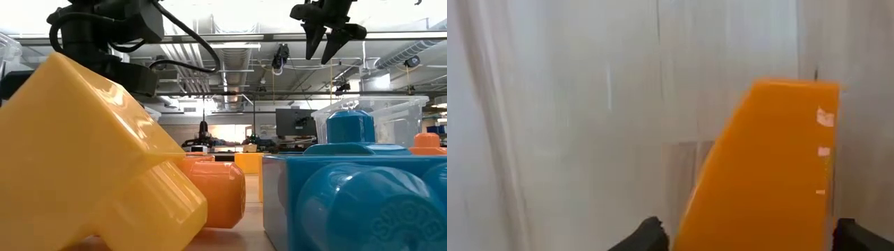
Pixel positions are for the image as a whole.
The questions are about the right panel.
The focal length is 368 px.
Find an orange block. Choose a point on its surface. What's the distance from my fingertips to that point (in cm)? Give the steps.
Where the fingertips would meet: pixel (752, 235), depth ≈ 11.0 cm
Orange block: pixel (761, 179), depth ≈ 8.5 cm
Forward = object depth - fingertip depth = 8.5 - 11.0 = -2.5 cm
Right of the fingertips ≈ 0.0 cm
Down from the fingertips ≈ -1.7 cm
Distance = sqrt(forward^2 + right^2 + down^2) = sqrt((-2.5)^2 + 0.0^2 + (-1.7)^2) = 3.0 cm
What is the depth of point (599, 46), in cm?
11.2
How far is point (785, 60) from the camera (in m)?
0.110
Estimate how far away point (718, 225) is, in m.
0.087
